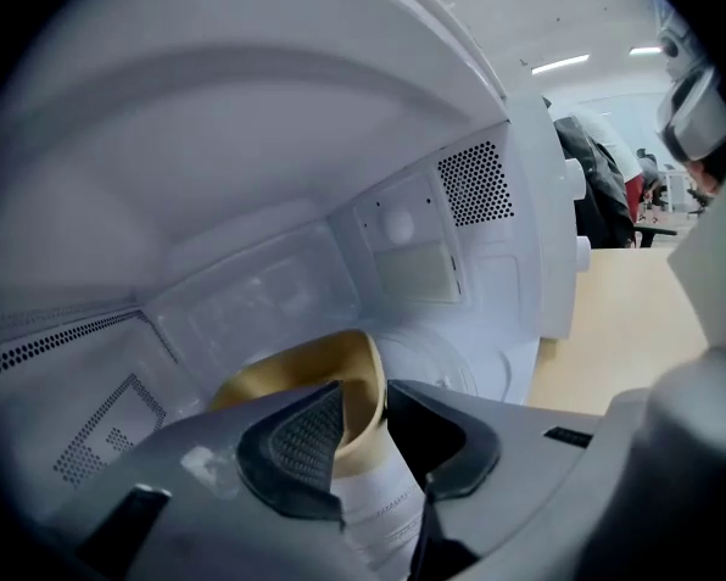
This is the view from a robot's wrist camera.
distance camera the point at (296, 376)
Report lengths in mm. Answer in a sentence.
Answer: The camera is separated from the point at (296, 376) by 157 millimetres.
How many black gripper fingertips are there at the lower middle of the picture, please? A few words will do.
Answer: Two fingertips
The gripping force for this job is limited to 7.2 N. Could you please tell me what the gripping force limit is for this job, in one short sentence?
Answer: The gripping force limit is 7.2 N.
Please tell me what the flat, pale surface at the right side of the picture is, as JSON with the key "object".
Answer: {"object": "light wooden tabletop"}
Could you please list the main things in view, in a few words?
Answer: Microwave interior, gripper, tan-rimmed container, wooden surface, ceiling lights
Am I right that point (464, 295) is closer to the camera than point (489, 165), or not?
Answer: No
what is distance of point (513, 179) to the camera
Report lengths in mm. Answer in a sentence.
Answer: In camera coordinates, point (513, 179) has a depth of 92 millimetres.
